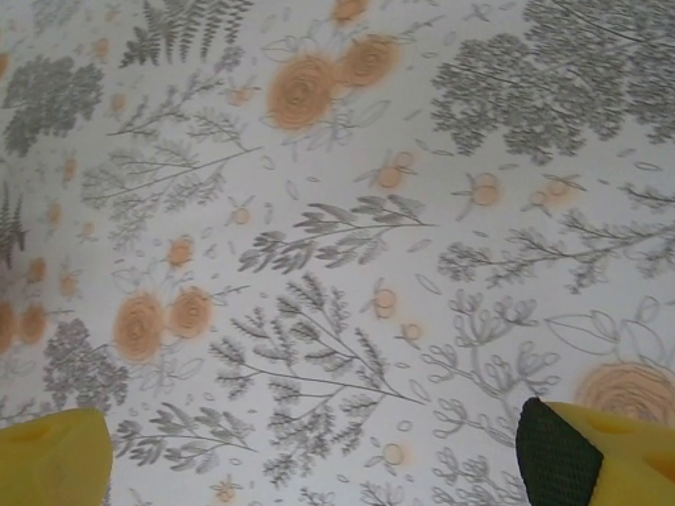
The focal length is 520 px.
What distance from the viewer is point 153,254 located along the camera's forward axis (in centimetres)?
31.9

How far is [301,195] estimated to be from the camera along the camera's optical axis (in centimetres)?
27.8

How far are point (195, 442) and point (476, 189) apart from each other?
0.199 m

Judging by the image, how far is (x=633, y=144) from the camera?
0.698 ft

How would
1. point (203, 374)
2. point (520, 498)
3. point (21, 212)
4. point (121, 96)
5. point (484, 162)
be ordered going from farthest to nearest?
point (21, 212) > point (121, 96) > point (203, 374) > point (484, 162) > point (520, 498)

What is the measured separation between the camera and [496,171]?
0.771ft

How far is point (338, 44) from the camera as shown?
0.931 ft

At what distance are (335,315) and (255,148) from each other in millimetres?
111

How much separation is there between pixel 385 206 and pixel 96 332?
0.685 feet

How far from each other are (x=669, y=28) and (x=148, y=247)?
0.293 meters

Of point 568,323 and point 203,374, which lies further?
point 203,374

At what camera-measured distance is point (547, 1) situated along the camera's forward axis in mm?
237

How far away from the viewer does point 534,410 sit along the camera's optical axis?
3.60 inches

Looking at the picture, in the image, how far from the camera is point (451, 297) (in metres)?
0.235

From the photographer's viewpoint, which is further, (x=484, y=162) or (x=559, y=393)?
(x=484, y=162)

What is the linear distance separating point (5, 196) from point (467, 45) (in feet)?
1.216

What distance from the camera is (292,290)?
0.889 ft

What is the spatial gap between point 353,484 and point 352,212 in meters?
0.129

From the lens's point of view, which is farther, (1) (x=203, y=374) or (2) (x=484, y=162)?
(1) (x=203, y=374)

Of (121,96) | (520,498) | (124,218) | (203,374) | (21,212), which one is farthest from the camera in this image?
(21,212)

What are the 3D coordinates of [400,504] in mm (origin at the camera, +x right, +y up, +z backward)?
(27, -110, -230)

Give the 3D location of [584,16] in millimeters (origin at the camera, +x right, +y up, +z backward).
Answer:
(110, 105, -229)

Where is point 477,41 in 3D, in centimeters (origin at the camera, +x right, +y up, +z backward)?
(6.8, 10.3, -24.9)
